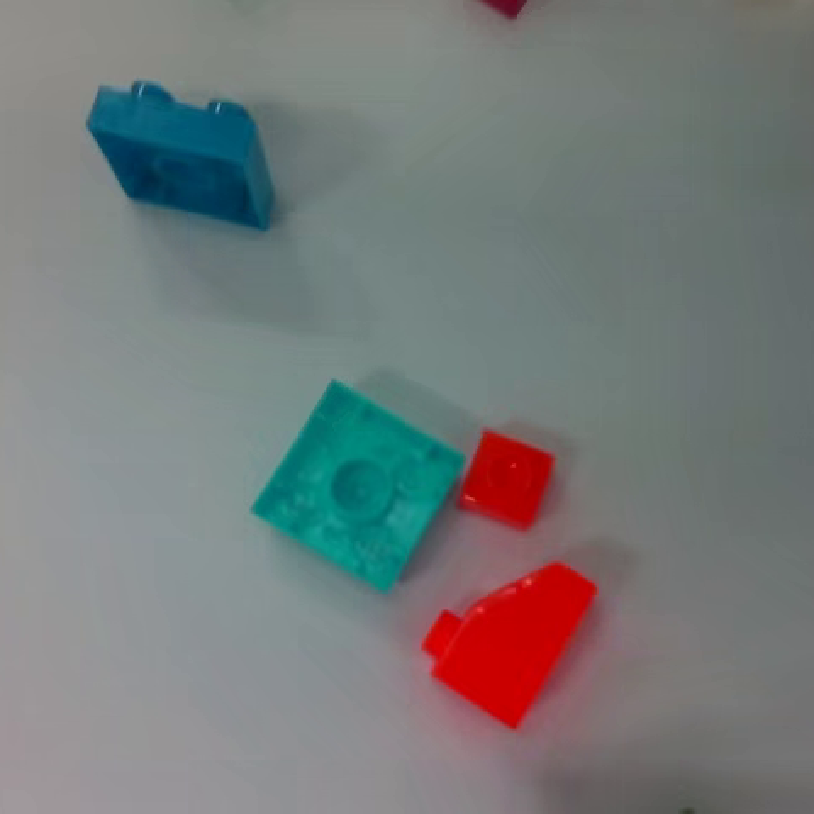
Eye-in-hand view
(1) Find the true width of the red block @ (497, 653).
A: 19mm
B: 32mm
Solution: A
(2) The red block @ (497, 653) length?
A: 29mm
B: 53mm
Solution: A
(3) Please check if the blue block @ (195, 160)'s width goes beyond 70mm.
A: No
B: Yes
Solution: A
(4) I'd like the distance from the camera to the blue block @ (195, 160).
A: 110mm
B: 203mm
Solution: B
